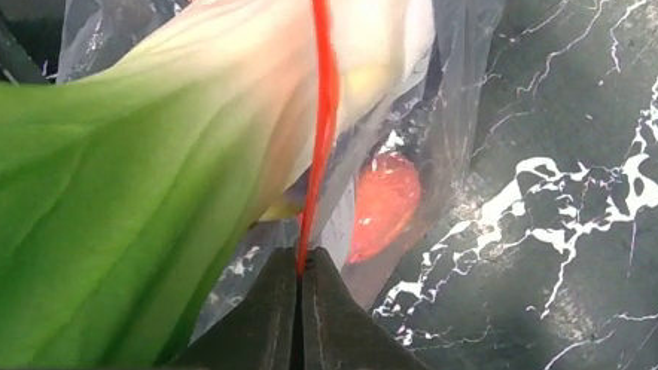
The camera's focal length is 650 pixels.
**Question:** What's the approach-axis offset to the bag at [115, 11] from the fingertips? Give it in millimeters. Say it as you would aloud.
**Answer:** Two hundred fifty-eight millimetres

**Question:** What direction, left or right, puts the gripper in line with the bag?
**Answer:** Left

